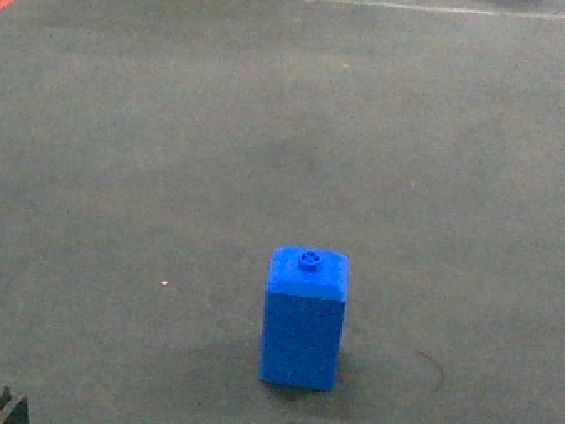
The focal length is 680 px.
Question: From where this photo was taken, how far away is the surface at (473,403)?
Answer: I'd say 15.5 in.

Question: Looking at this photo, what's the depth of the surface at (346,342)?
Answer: The surface at (346,342) sits about 17.1 in away.

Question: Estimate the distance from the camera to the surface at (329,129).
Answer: Approximately 30.8 in.

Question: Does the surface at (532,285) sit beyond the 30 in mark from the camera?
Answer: no

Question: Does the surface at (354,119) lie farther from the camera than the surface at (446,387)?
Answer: yes

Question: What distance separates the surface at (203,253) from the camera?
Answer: 20.5 in or so.

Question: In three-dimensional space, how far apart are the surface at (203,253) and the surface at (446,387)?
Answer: 8.3 in or so.

